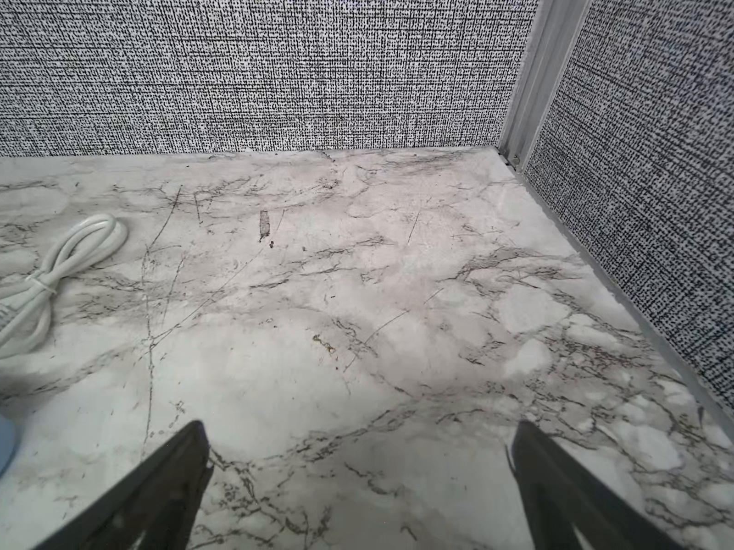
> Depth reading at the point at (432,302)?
24.1 cm from the camera.
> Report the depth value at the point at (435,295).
It's about 24.5 cm away.
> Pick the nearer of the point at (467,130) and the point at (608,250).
The point at (608,250) is in front.
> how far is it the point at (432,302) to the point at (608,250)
approx 23.2 cm
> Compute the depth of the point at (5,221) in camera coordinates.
Estimated at 28.8 cm.
